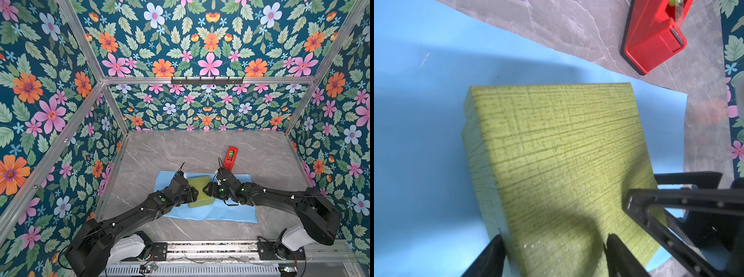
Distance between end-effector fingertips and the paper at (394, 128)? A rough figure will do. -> 137 millimeters
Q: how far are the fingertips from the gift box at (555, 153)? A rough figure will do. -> 49 millimeters
